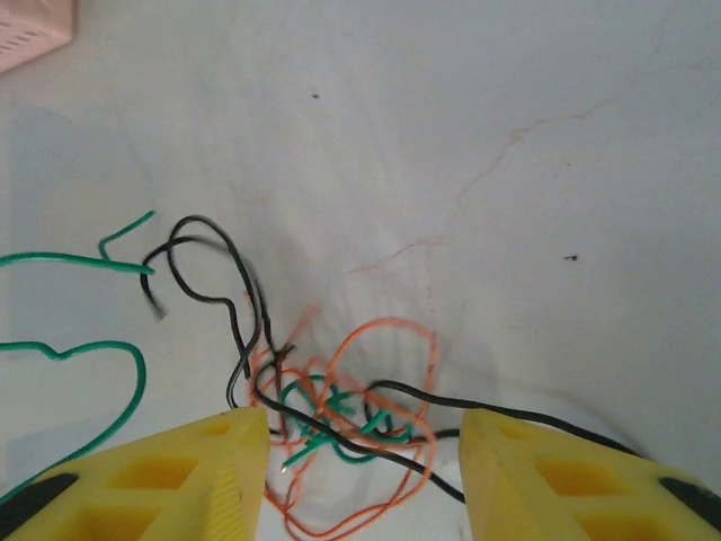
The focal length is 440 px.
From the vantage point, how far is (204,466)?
0.067 metres

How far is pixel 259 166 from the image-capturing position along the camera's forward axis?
21.6cm

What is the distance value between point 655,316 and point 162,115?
0.263 meters

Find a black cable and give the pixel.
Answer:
(230, 301)

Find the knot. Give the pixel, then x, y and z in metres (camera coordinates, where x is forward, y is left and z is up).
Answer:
(348,417), at (0.185, 0.004, -0.061)

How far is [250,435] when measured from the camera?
82 mm

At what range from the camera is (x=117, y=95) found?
0.941 feet

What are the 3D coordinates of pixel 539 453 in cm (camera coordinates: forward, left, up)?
(7.1, -2.9, -3.0)

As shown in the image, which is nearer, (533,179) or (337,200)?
(533,179)

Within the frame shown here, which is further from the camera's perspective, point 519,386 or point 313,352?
point 313,352

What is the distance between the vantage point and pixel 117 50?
287mm

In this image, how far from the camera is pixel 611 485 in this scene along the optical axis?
6.5 cm

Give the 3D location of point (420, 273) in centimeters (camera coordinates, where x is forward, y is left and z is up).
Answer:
(16.9, -2.4, -0.1)

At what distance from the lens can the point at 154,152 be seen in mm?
264

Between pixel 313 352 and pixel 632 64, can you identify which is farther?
pixel 313 352

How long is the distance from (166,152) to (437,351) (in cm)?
19.6

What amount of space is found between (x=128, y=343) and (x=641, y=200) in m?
0.282

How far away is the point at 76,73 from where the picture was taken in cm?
31.8

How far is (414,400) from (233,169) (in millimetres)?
144
